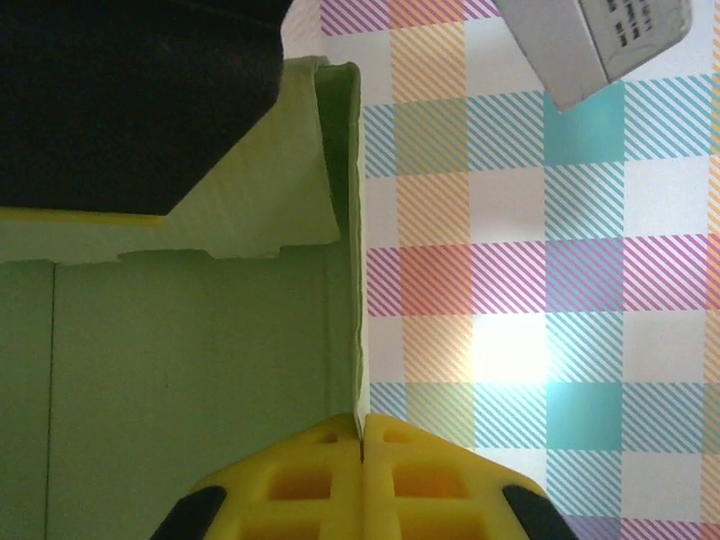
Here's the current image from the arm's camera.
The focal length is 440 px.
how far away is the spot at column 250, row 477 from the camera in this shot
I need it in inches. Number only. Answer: 2.6
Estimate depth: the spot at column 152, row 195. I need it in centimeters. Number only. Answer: 6.5
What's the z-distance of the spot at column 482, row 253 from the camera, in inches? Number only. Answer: 21.4
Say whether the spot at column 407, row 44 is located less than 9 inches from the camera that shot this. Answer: no
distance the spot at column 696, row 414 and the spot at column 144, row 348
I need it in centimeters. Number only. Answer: 63.1
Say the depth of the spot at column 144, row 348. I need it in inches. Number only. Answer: 5.4
